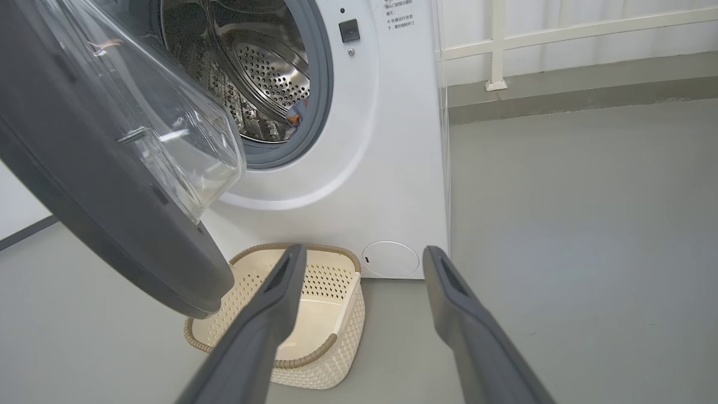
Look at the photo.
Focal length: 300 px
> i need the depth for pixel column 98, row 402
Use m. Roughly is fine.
0.53 metres
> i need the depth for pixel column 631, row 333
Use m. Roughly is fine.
0.42 metres
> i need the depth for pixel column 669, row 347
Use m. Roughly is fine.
0.39 metres
